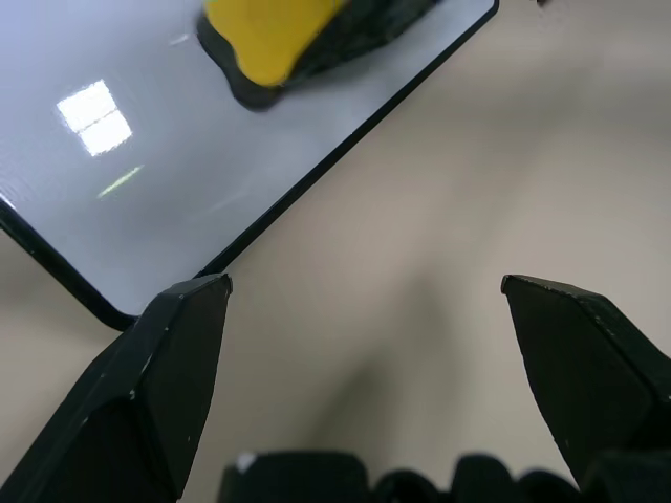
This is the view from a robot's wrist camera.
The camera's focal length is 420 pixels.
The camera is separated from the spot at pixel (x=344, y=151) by 169 mm.
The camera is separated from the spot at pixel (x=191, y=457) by 75 mm.
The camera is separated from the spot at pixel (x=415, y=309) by 142 mm.
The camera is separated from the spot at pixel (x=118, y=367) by 61 mm.
